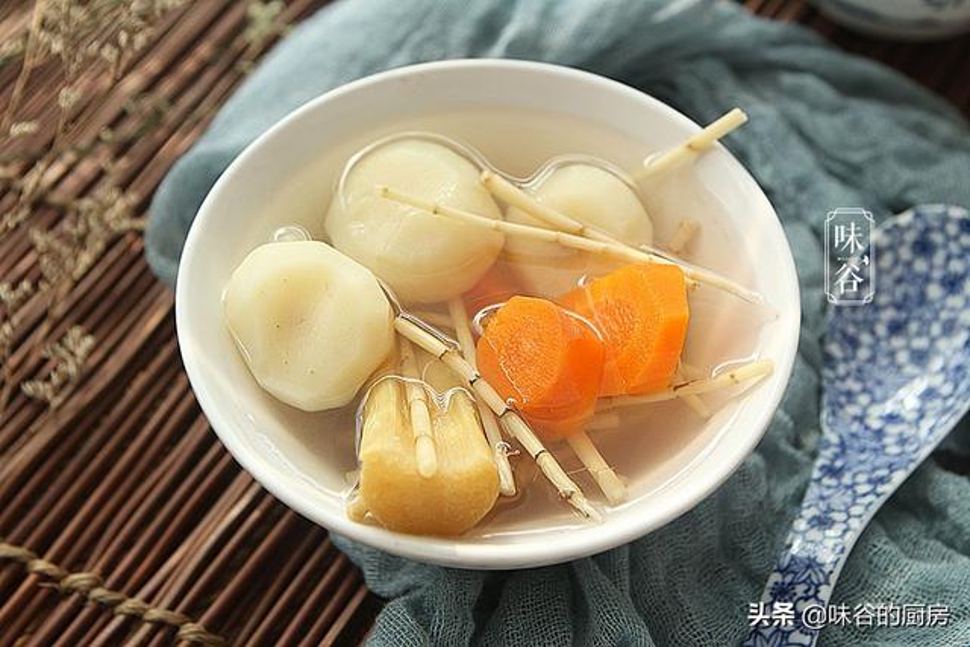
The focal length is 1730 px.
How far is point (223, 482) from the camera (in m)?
0.44
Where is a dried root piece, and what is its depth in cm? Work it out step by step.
Location: (572, 240)
Edge pixels: (378, 188), (763, 297)
Span in pixels = √((763 - 378)² + (297 - 188)²) = 400 px
Actual span ≈ 9.4 cm
Depth = focal length × actual span / span in pixels = 1730 × 9.4 / 400 = 40.7 cm
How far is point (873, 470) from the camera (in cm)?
43.2
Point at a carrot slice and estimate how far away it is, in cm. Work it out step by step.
Location: (543, 364)
Edge pixels: (503, 306), (584, 423)
Span in pixels = √((584 - 503)² + (423 - 306)²) = 142 px
Actual span ≈ 3.2 cm
Depth = focal length × actual span / span in pixels = 1730 × 3.2 / 142 = 39.0 cm
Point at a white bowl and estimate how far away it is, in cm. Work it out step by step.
Location: (517, 147)
Edge pixels: (181, 265), (794, 325)
Span in pixels = √((794 - 181)² + (325 - 265)²) = 616 px
Actual span ≈ 14.4 cm
Depth = focal length × actual span / span in pixels = 1730 × 14.4 / 616 = 40.4 cm
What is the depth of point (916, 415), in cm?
44.0
